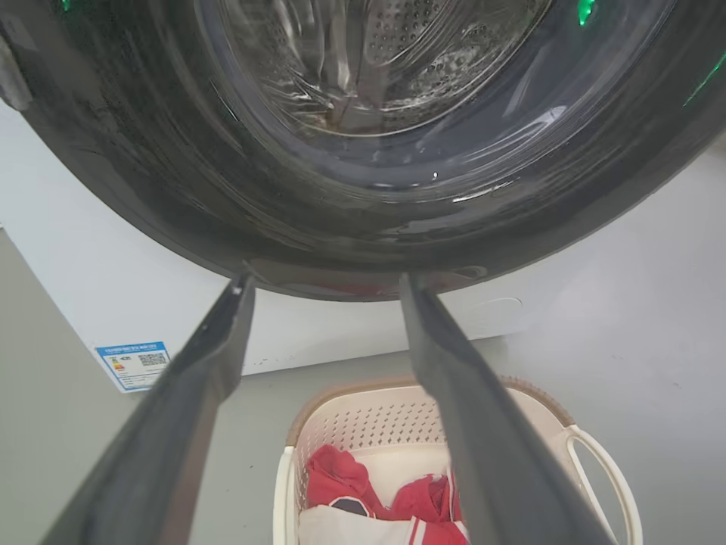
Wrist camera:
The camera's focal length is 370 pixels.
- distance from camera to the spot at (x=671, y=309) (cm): 78
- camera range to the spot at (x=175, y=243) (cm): 26
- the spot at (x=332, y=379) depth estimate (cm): 56
